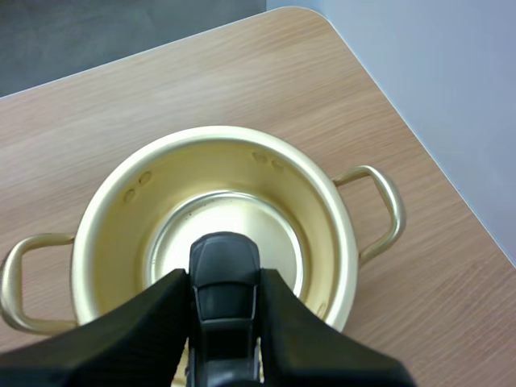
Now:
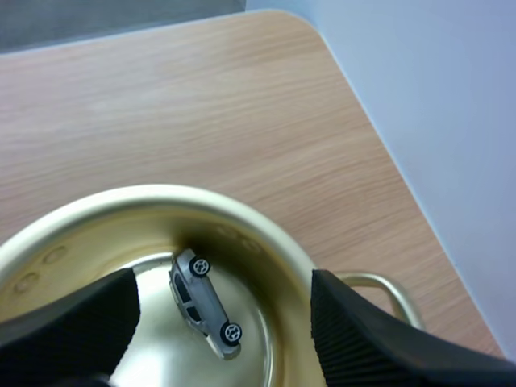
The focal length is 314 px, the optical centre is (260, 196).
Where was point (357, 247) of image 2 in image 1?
[369, 180]
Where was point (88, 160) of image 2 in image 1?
[157, 132]
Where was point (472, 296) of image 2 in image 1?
[476, 214]
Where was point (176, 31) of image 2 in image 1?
[212, 33]
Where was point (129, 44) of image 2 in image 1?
[178, 48]
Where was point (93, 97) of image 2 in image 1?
[156, 88]
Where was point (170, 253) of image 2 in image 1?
[222, 190]
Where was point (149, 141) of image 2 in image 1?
[199, 115]
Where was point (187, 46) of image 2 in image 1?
[221, 43]
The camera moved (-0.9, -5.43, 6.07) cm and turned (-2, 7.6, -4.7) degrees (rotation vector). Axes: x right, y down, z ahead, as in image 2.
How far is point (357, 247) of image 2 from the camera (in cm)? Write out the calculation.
Same point in image 1: (369, 180)
Lens distortion: small
Corrected for the turn = (369, 180) rotated by (2, -7.6, 4.7) degrees = (326, 177)
Disparity in y = 177 - 247 = -70 px
Pixels from centre = 177 - 196 = -19 px
Depth = (focal length * move down - pixels from centre * move ahead) / disparity = (314 * (-5.43) - (-19) * 6.07) / (-70) = (-1705.02 - (-115.33)) / (-70) = -1589.69 / (-70) = 22.7 cm
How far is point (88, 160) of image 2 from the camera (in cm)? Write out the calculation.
Same point in image 1: (157, 132)
Lens distortion: small
Corrected for the turn = (157, 132) rotated by (2, -7.6, 4.7) degrees = (114, 106)
Disparity in y = 106 - 160 = -54 px
Pixels from centre = 106 - 196 = -90 px
Depth = (focal length * move down - pixels from centre * move ahead) / disparity = (314 * (-5.43) - (-90) * 6.07) / (-54) = (-1705.02 - (-546.3)) / (-54) = -1158.72 / (-54) = 21.5 cm
